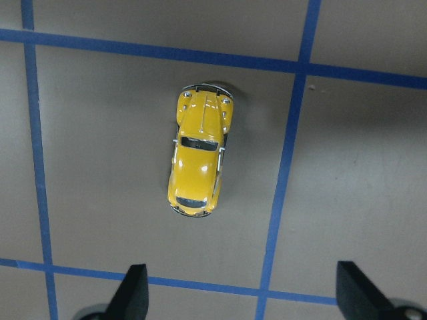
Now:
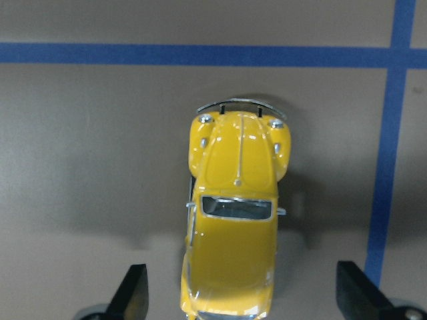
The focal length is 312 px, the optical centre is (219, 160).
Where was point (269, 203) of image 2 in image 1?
[217, 143]
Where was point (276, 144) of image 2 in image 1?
[223, 112]
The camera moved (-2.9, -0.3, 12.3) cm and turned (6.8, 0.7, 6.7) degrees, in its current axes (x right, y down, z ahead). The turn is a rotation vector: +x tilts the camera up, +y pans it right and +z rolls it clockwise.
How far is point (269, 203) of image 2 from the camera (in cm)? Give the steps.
Match in image 1: (217, 143)
Lens distortion: small
Without the rotation = (217, 143) rotated by (-6.8, -0.7, -6.7) degrees = (213, 181)
Parallax in x = 213 − 269 = -56 px
Pixels from centre = 213 − 219 = -6 px
Depth = (focal length × move right − pixels from centre × move ahead) / parallax = (312 × (-2.9) − (-6) × 12.3) / (-56) = (-904.8 − (-73.8)) / (-56) = -831 / (-56) = 14.8 cm
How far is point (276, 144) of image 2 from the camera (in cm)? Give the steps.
Match in image 1: (223, 112)
Lens distortion: small
Without the rotation = (223, 112) rotated by (-6.8, -0.7, -6.7) degrees = (216, 149)
Parallax in x = 216 − 276 = -60 px
Pixels from centre = 216 − 219 = -3 px
Depth = (focal length × move right − pixels from centre × move ahead) / parallax = (312 × (-2.9) − (-3) × 12.3) / (-60) = (-904.8 − (-36.9)) / (-60) = -867.9 / (-60) = 14.5 cm
